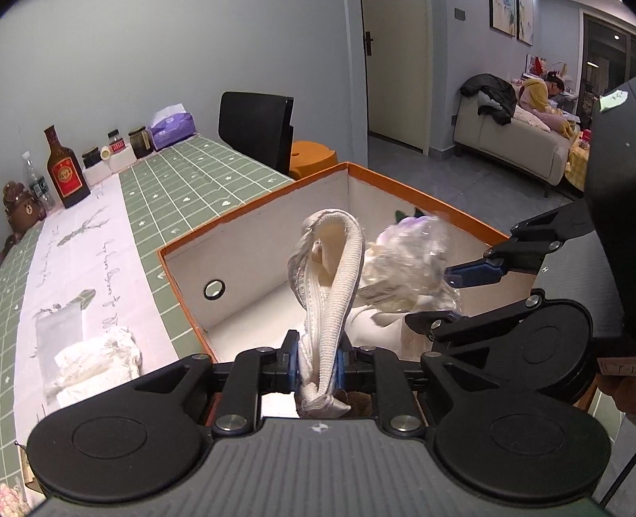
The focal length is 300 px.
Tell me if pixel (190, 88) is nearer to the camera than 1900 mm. yes
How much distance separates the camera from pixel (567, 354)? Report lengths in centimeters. 7.1 cm
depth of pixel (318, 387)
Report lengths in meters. 0.109 m
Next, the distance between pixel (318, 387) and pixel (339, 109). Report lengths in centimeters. 144.3 cm
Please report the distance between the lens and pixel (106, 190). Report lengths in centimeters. 65.4 cm
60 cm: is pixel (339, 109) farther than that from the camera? yes
